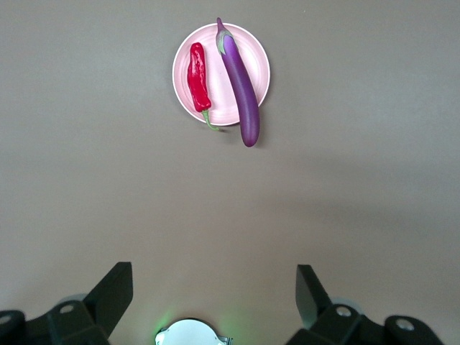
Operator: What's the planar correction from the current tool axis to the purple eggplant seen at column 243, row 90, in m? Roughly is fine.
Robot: 0.03 m right, 0.19 m up.
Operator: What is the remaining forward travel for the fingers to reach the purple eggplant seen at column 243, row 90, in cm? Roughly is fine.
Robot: 38 cm.
